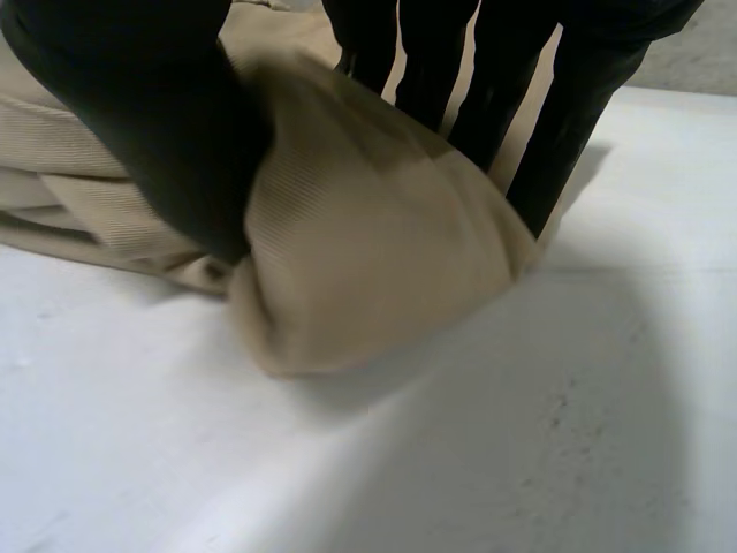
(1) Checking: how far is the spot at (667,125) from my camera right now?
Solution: 26.9 centimetres.
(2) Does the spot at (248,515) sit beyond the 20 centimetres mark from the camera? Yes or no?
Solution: No.
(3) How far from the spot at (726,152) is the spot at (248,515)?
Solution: 27.4 centimetres.
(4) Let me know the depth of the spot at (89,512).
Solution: 10.6 centimetres.
